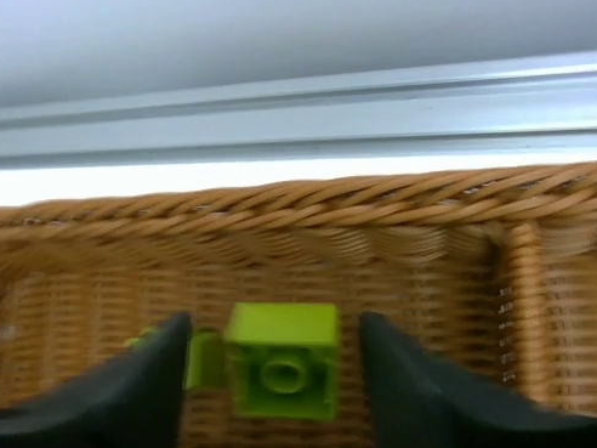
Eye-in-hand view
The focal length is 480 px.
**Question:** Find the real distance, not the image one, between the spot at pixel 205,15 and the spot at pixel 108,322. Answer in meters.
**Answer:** 0.174 metres.

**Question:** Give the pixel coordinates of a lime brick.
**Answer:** 284,361

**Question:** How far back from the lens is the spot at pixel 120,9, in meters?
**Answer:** 0.272 metres.

